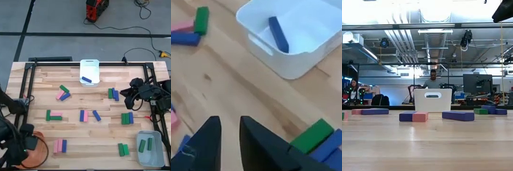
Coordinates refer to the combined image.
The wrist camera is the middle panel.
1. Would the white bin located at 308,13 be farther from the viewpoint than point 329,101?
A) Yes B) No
A) Yes
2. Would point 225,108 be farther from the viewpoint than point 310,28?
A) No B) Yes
A) No
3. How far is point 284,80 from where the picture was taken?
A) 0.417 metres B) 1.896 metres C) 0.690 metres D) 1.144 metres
A) 0.417 metres
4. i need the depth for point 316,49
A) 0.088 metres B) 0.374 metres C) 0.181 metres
B) 0.374 metres
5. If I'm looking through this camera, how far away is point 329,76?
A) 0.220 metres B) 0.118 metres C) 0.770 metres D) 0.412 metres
D) 0.412 metres
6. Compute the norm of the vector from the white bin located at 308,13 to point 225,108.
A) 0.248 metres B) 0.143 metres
A) 0.248 metres
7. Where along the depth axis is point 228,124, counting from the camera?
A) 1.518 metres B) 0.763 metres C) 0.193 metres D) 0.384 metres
D) 0.384 metres
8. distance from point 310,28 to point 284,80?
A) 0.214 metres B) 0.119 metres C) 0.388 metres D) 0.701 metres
B) 0.119 metres
